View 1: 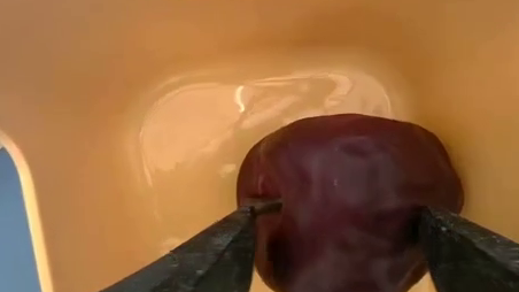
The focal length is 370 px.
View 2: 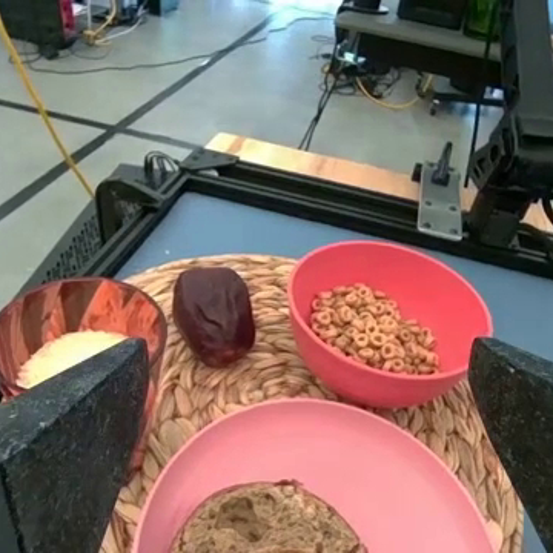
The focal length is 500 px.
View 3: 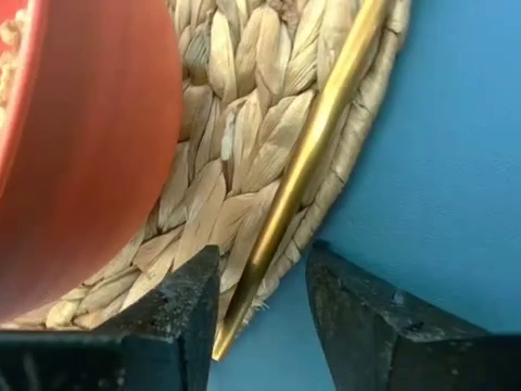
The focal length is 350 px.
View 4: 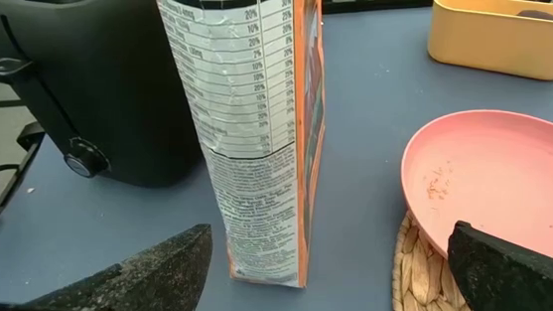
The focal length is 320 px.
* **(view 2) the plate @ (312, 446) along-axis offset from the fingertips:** 17.9 centimetres
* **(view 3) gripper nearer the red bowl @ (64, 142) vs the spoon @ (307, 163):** The spoon
